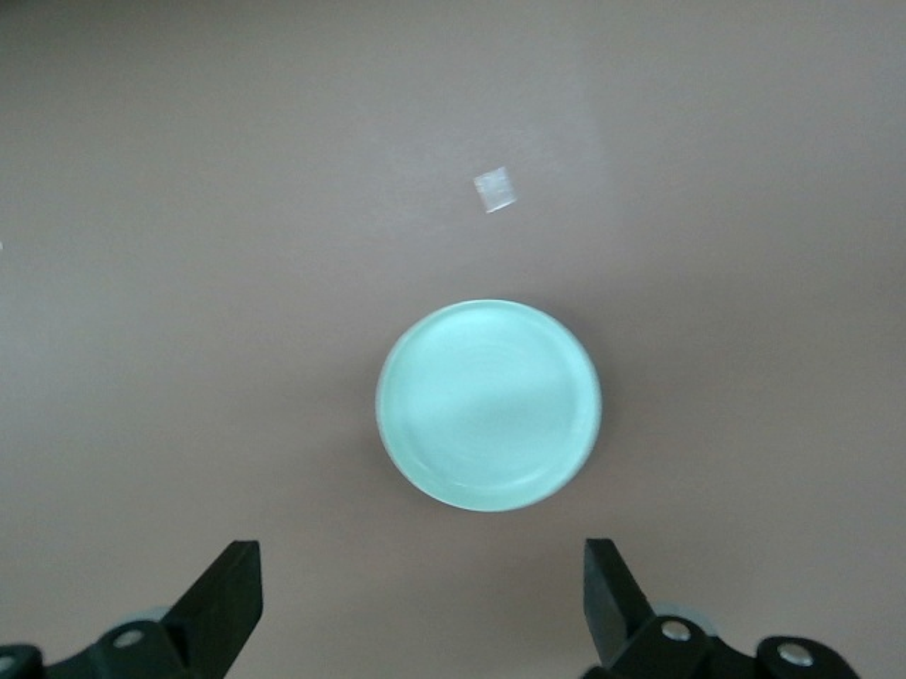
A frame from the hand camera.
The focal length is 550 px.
From the end effector fingertips to the plate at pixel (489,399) it is 31.9 cm.
